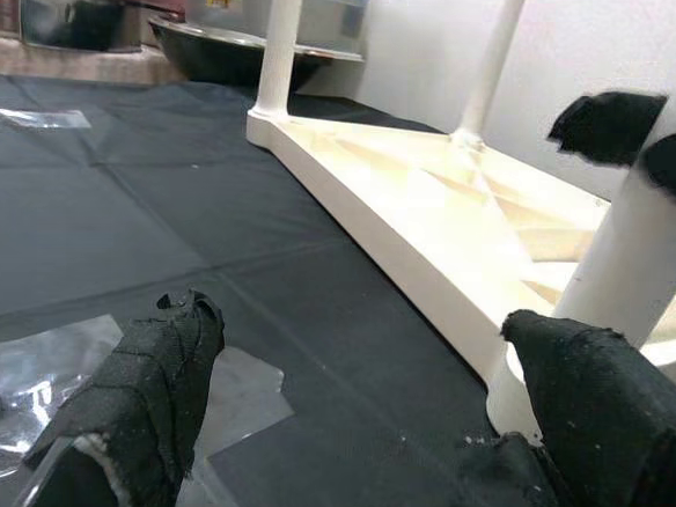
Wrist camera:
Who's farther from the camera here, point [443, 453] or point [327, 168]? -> Point [327, 168]
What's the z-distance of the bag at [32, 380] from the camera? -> 172mm
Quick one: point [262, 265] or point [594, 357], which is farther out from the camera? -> Point [262, 265]
